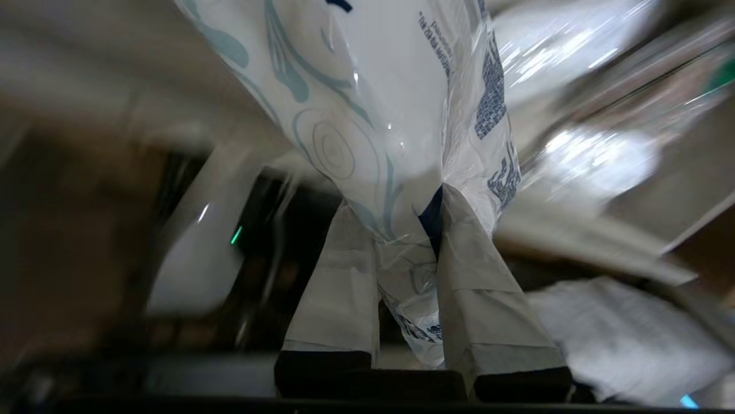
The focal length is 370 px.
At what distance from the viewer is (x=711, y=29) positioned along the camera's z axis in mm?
456

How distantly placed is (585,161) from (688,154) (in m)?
0.212

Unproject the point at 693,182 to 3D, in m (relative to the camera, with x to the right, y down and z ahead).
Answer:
(0.591, -0.056, 0.676)

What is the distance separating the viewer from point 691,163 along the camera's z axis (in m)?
0.683

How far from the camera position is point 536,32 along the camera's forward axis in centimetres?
44.8

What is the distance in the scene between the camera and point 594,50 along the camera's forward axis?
0.504 metres

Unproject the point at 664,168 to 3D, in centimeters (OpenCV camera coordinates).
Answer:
(56.8, -8.6, 71.4)

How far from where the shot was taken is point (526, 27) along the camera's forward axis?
1.446 ft

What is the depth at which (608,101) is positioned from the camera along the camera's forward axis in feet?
1.733

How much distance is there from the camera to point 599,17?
471mm

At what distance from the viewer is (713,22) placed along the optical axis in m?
0.451

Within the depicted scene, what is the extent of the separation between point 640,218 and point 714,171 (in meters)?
0.136

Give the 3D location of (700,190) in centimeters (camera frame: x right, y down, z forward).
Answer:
(59.7, -4.2, 66.7)

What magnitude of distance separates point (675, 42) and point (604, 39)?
0.253ft

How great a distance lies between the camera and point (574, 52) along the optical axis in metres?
0.493

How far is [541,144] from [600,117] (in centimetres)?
8.9
